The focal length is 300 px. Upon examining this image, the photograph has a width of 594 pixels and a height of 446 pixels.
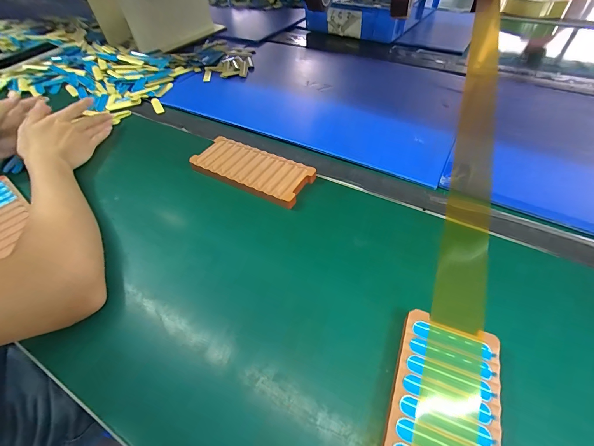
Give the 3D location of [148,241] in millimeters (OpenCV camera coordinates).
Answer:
(-176, 21, 352)

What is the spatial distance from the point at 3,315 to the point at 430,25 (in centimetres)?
124.5

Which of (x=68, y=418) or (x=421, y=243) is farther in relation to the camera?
(x=68, y=418)

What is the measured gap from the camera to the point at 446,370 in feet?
0.793

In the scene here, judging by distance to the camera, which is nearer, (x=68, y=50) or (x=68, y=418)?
(x=68, y=418)

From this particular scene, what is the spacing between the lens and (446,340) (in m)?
0.257

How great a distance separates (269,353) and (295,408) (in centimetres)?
4.9

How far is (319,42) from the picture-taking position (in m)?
0.824

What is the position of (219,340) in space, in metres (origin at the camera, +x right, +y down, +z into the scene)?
(-0.072, 0.109, 0.276)

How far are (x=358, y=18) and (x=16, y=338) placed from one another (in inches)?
36.09

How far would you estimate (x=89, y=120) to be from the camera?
503 millimetres

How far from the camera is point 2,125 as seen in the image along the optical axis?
45.9 cm

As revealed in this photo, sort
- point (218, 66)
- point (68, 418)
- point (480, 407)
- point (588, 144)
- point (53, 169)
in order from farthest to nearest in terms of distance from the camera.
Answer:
1. point (218, 66)
2. point (588, 144)
3. point (68, 418)
4. point (53, 169)
5. point (480, 407)

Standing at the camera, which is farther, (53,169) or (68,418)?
(68,418)

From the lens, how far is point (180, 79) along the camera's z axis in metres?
0.667

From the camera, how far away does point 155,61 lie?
2.349 feet

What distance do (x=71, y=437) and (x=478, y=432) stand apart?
1.855 feet

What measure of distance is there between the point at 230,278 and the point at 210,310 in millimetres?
42

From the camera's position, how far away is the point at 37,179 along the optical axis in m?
0.362

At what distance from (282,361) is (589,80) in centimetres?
80.5

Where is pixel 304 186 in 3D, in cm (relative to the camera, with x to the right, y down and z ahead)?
(1.0, -5.0, 40.9)

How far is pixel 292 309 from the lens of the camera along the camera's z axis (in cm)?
30.0

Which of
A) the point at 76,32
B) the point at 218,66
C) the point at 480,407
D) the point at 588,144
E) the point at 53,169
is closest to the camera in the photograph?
the point at 480,407
